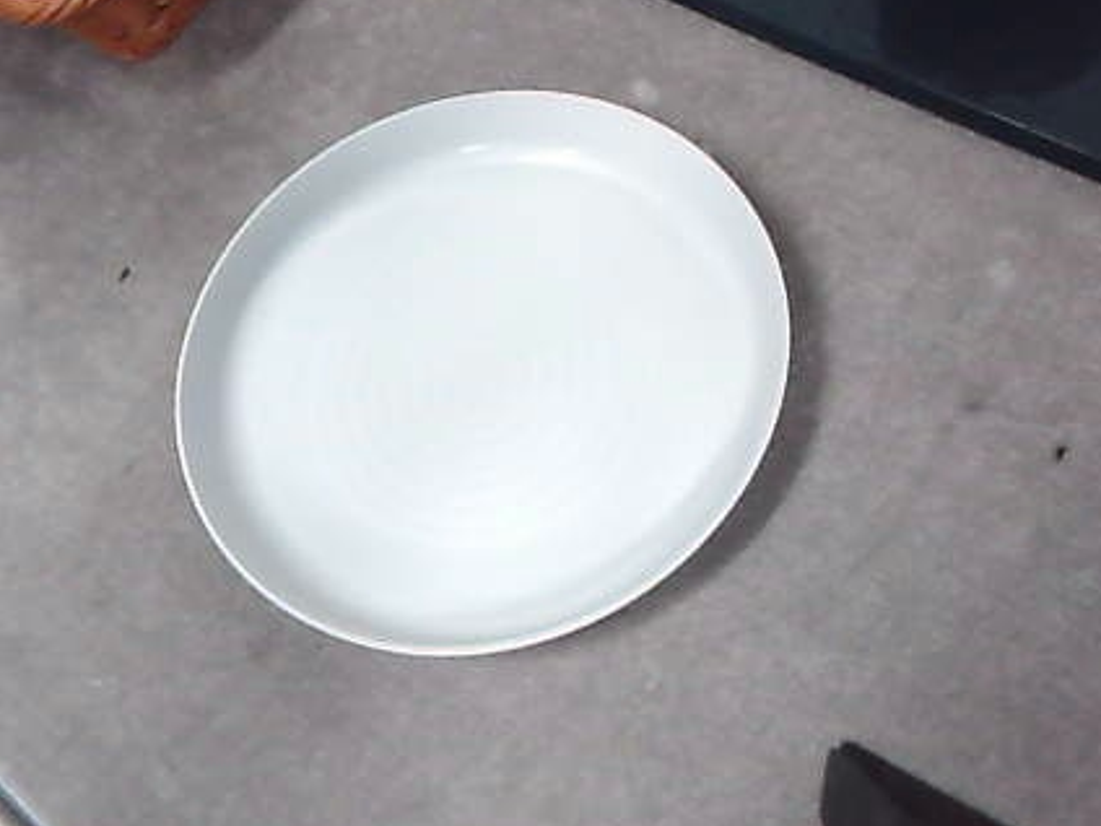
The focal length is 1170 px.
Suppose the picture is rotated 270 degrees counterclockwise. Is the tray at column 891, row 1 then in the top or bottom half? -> bottom
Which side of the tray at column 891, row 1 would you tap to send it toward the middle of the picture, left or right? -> right
